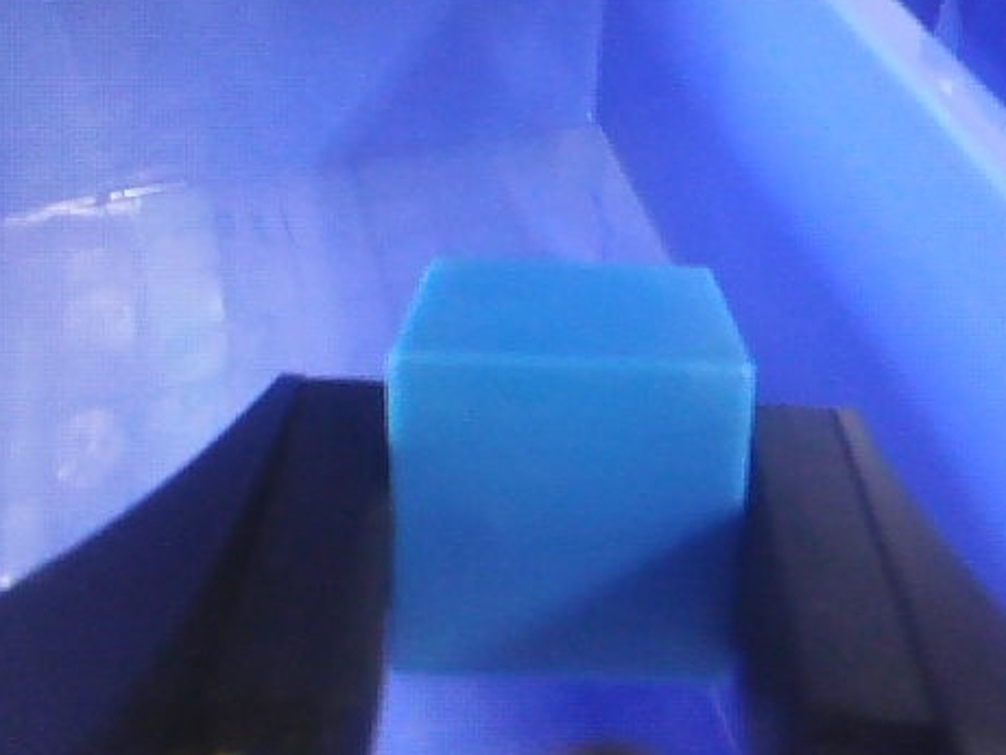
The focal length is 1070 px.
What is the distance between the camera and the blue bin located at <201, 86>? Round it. Close to 46 centimeters.
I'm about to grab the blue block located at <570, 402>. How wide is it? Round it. Looks like 3 centimeters.
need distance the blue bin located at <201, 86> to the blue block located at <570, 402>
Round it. Close to 40 centimeters.
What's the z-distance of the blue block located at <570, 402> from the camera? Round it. Roughly 9 centimeters from the viewpoint.
